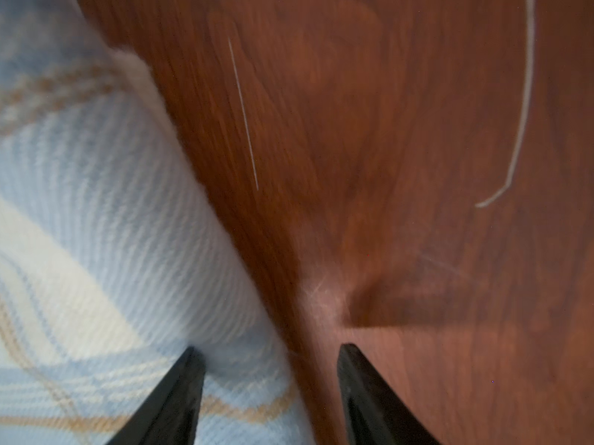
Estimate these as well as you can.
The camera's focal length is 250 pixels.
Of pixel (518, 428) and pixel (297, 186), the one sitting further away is pixel (518, 428).
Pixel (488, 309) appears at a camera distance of 3.9 inches.
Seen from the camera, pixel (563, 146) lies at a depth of 3.0 inches.
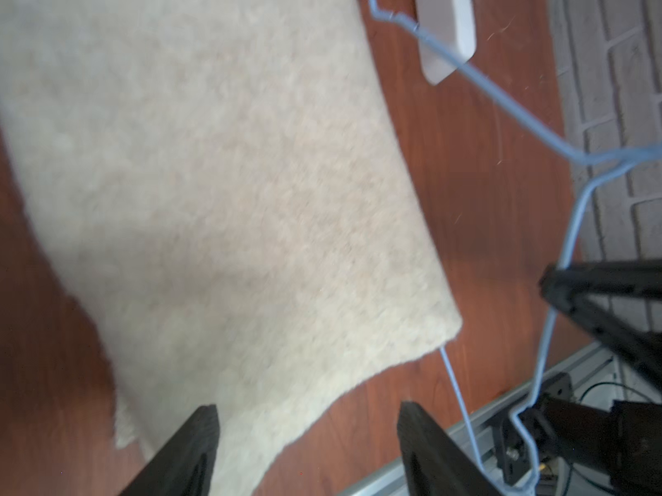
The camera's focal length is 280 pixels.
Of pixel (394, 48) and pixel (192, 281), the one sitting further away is pixel (394, 48).
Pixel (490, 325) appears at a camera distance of 13.6 inches.
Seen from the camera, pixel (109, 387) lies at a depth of 5.4 inches.
